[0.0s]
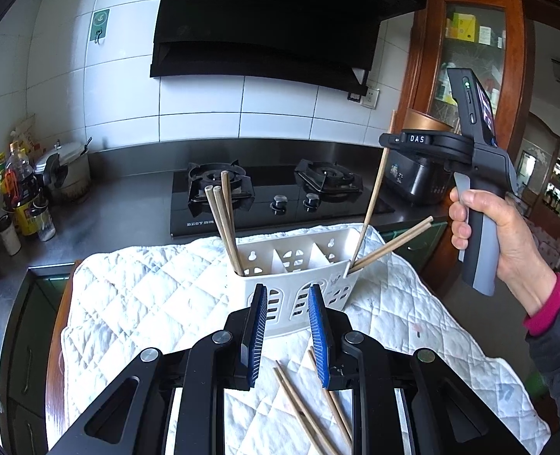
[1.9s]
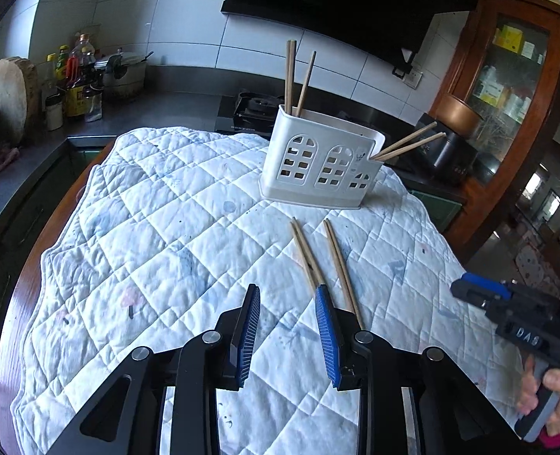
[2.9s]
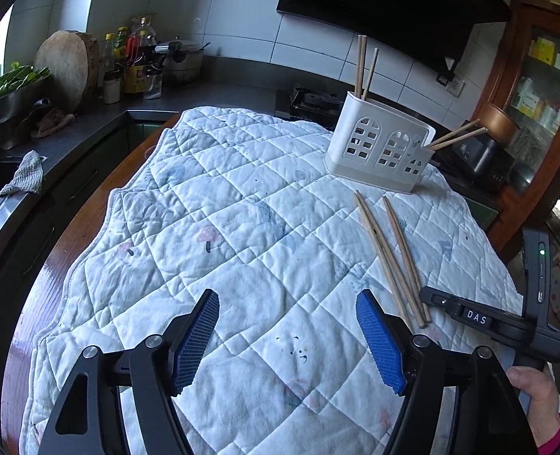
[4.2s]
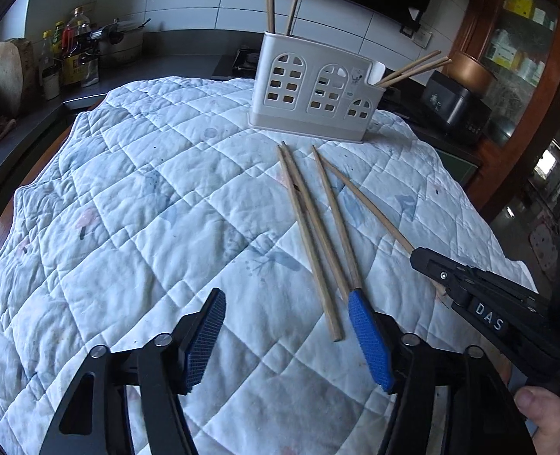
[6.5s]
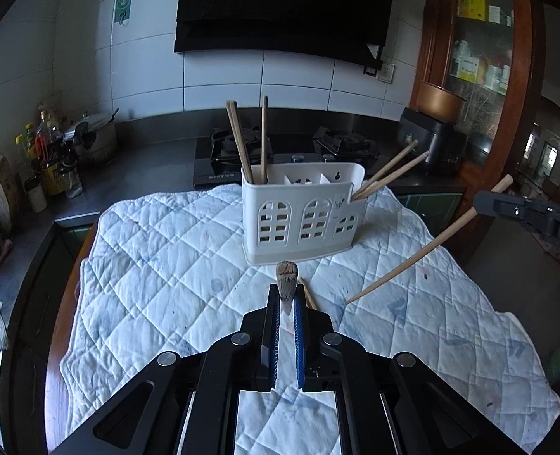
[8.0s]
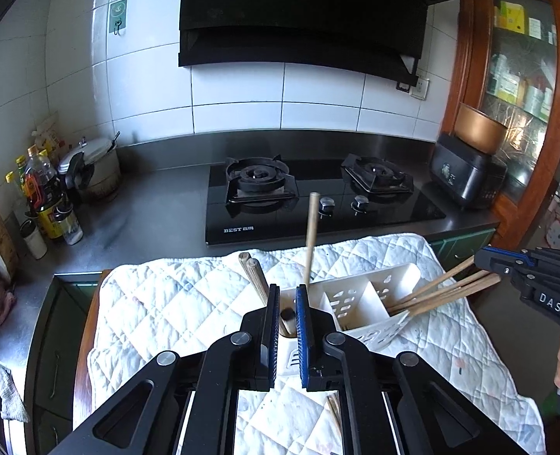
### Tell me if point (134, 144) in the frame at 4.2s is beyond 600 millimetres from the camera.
No.

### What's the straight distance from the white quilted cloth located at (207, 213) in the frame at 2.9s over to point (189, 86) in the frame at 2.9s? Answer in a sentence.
The 3D distance between the white quilted cloth located at (207, 213) in the frame at 2.9s and point (189, 86) in the frame at 2.9s comes to 769 millimetres.

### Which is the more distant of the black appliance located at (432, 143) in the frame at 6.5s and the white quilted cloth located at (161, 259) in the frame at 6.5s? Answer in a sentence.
In terms of distance to the camera, between the black appliance located at (432, 143) in the frame at 6.5s and the white quilted cloth located at (161, 259) in the frame at 6.5s the larger belongs to the black appliance.

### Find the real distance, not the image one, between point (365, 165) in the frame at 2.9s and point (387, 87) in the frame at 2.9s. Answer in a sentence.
Point (387, 87) in the frame at 2.9s lies at a distance from point (365, 165) in the frame at 2.9s of about 891 millimetres.

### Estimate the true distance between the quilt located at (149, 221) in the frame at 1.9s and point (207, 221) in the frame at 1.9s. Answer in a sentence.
The segment joining the quilt located at (149, 221) in the frame at 1.9s and point (207, 221) in the frame at 1.9s has a length of 81 millimetres.

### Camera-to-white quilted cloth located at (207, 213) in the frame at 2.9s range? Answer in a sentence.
The white quilted cloth located at (207, 213) in the frame at 2.9s is at a depth of 271 millimetres.

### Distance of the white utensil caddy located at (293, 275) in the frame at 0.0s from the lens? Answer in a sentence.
The white utensil caddy located at (293, 275) in the frame at 0.0s has a depth from the camera of 266 millimetres.

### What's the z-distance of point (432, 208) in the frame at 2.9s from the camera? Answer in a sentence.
The camera sees point (432, 208) in the frame at 2.9s at a depth of 426 millimetres.

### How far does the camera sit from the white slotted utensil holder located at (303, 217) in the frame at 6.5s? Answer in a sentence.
The camera sees the white slotted utensil holder located at (303, 217) in the frame at 6.5s at a depth of 334 millimetres.

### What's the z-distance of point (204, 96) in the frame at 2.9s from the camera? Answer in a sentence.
The range from the camera to point (204, 96) in the frame at 2.9s is 686 millimetres.

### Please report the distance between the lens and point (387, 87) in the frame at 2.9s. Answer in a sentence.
The z-distance from the camera to point (387, 87) in the frame at 2.9s is 948 millimetres.

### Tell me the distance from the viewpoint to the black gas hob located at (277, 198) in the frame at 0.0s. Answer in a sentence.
The range from the camera to the black gas hob located at (277, 198) in the frame at 0.0s is 700 millimetres.

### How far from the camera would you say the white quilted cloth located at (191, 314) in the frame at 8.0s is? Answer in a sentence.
In camera coordinates, the white quilted cloth located at (191, 314) in the frame at 8.0s has a depth of 359 millimetres.

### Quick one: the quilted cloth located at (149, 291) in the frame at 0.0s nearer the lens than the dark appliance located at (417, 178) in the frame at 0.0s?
Yes.

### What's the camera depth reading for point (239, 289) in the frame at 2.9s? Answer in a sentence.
Looking through the camera, point (239, 289) in the frame at 2.9s is about 208 millimetres away.

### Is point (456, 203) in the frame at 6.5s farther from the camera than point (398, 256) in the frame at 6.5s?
Yes.

